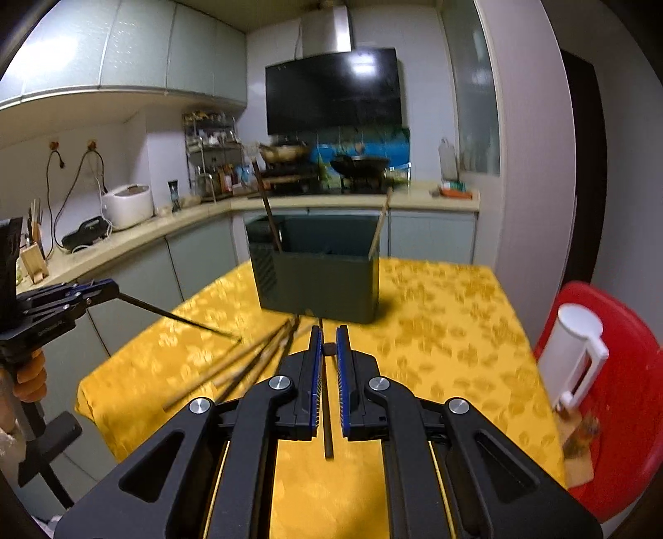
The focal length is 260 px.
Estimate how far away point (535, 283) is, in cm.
69.8
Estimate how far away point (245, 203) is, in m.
1.216
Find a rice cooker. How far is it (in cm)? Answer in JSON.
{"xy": [127, 206], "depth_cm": 89.3}
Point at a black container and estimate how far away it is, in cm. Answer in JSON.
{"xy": [323, 274], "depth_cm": 38.6}
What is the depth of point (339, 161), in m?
1.159
